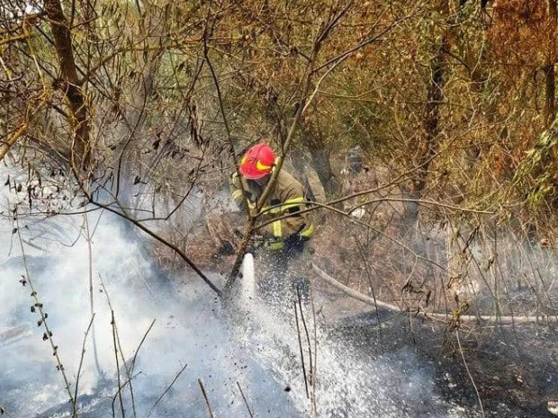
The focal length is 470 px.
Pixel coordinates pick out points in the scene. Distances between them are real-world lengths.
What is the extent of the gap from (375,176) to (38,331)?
16.5 ft

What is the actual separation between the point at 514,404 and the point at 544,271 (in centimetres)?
189

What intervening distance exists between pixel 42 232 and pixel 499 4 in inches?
279

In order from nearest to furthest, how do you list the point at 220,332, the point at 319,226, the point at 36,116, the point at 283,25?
the point at 36,116
the point at 220,332
the point at 283,25
the point at 319,226

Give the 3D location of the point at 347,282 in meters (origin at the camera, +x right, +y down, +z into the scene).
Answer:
(0.95, 1.04, 6.83)

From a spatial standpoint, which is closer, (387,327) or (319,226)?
(387,327)

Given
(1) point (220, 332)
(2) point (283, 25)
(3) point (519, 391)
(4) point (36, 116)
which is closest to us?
(4) point (36, 116)

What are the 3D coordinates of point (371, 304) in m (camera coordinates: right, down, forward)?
(1.06, 1.12, 5.68)

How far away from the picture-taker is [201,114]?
621 centimetres

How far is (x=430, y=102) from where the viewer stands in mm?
6169

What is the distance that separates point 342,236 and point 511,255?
2.50 m

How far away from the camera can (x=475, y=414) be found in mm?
4106

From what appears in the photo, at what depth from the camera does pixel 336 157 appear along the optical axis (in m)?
8.55

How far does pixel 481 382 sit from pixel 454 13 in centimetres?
409

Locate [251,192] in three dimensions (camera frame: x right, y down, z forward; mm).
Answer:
(-355, -203, 5953)

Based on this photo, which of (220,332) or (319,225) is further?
(319,225)

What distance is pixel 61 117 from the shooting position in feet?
13.8

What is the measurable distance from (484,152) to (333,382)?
338 centimetres

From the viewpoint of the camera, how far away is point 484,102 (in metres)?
6.20

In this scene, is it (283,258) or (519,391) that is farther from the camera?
(283,258)

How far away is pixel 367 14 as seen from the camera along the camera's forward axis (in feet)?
19.6

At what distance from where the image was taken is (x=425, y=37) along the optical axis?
20.0 ft

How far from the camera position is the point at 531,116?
616cm
